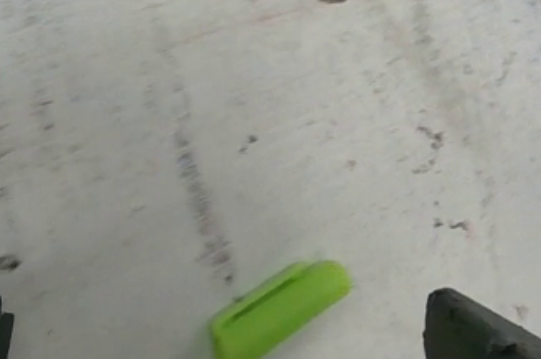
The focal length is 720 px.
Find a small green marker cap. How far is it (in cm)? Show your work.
Location: (279, 313)
Edge pixels: (212, 355), (337, 263)
Span in the image = sqrt((337 - 212)**2 + (355 - 263)**2) = 155 px
Actual span ~ 4.3 cm
Distance = focal length * actual span / span in the image = 720 * 4.3 / 155 = 20.0 cm
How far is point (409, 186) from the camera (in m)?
0.212
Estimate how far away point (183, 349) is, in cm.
18.0
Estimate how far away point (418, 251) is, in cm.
21.7
